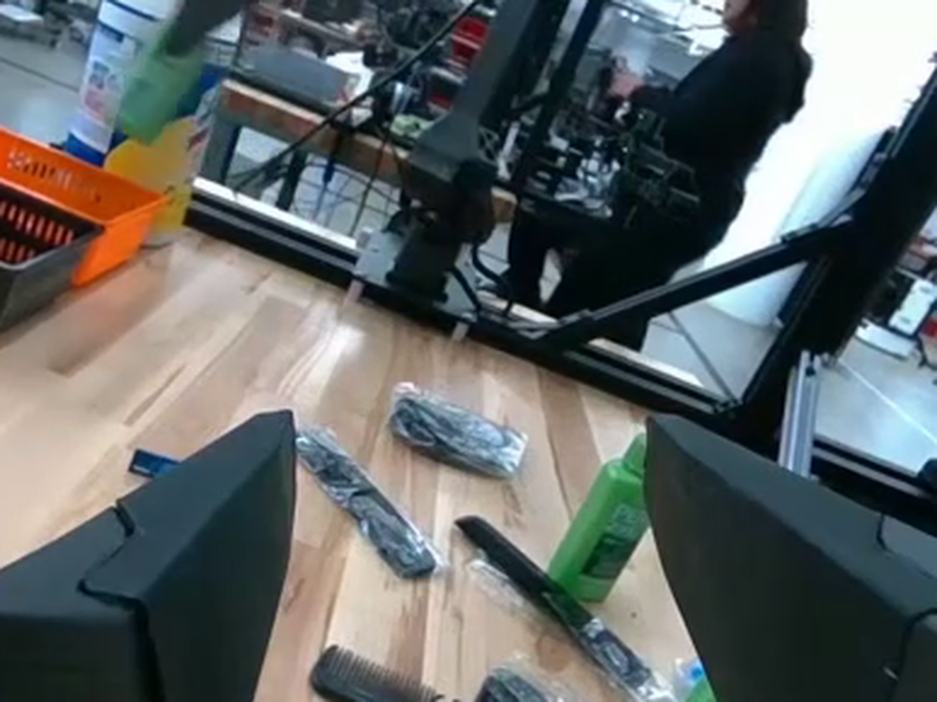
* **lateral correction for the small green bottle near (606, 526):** right
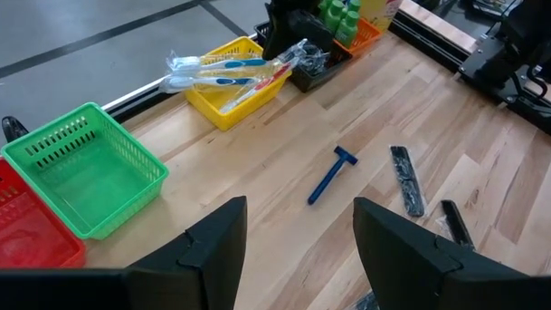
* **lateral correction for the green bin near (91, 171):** left
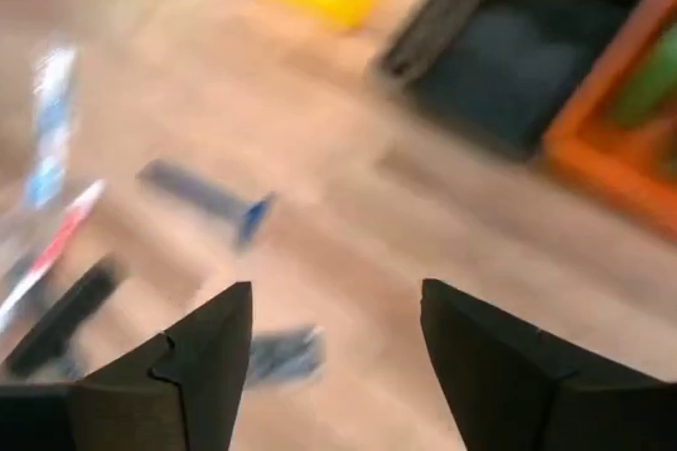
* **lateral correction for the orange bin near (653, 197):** right
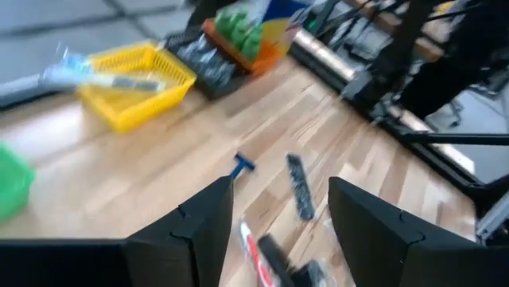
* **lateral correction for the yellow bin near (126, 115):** left
